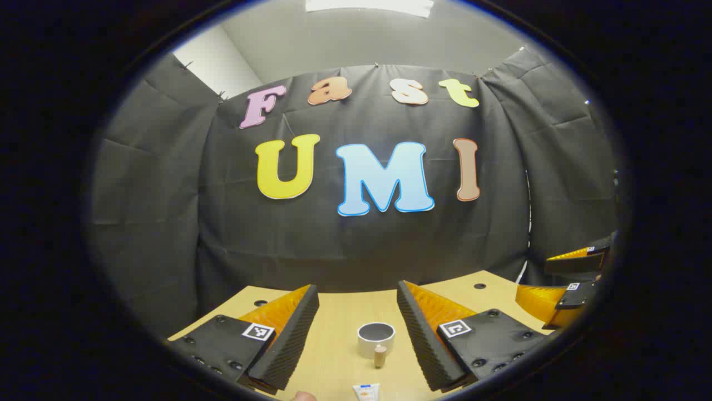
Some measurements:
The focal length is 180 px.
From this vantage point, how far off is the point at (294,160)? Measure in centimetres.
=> 66.0
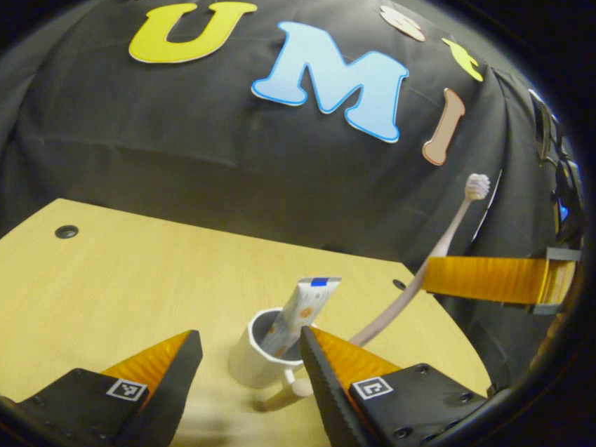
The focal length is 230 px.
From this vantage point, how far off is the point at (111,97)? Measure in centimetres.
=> 29.5
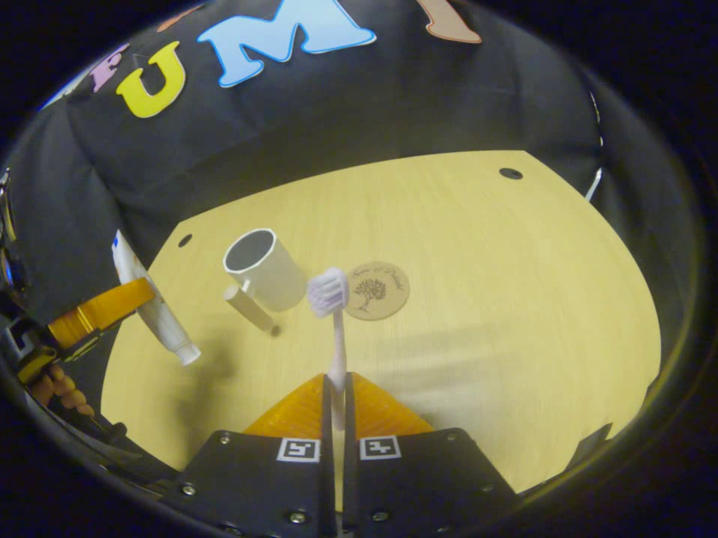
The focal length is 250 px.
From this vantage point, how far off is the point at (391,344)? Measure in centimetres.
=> 26.0
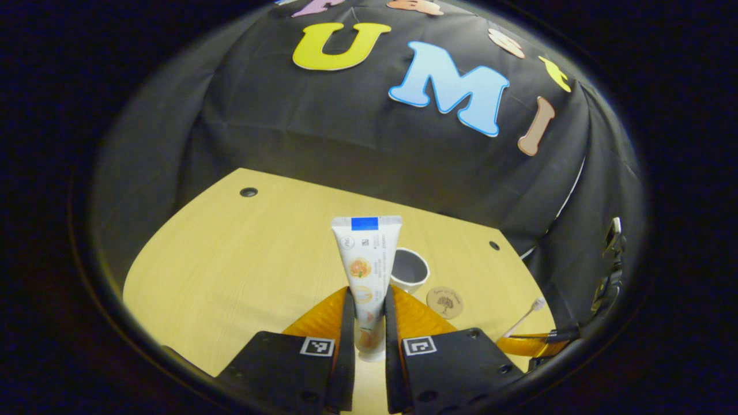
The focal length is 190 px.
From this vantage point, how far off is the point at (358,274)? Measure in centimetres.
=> 10.1
